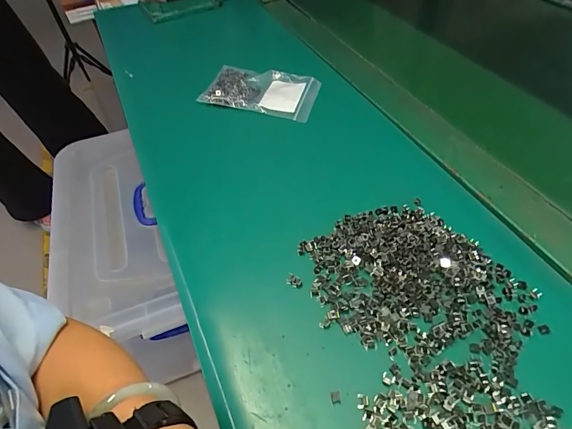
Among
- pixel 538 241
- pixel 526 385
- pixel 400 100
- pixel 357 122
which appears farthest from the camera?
pixel 357 122

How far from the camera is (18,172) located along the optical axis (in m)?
1.327

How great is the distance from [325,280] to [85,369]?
0.196 m

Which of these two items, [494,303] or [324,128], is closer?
[494,303]

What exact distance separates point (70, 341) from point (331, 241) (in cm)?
22.9

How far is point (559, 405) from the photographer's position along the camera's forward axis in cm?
25.7

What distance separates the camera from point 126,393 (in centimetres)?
25.2

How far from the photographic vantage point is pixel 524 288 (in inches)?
12.43

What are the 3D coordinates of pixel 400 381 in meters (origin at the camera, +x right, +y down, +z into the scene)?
(0.082, 0.119, 0.272)

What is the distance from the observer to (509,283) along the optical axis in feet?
1.045

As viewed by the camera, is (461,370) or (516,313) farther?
(516,313)

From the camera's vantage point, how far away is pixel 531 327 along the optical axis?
0.962 feet

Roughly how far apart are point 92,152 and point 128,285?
460 mm

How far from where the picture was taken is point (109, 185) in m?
1.012

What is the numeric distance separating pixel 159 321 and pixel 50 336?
43.5 cm

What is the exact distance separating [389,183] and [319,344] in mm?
450

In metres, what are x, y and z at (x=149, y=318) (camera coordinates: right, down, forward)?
(-0.252, 0.194, 0.706)

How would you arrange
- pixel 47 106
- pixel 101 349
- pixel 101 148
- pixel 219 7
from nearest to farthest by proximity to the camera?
pixel 101 349, pixel 219 7, pixel 101 148, pixel 47 106

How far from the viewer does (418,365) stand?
10.95 inches

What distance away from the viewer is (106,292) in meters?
0.766

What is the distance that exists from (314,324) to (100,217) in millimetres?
883

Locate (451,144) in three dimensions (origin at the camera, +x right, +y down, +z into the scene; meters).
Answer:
(0.190, -0.080, 0.434)

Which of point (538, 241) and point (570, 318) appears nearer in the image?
point (570, 318)
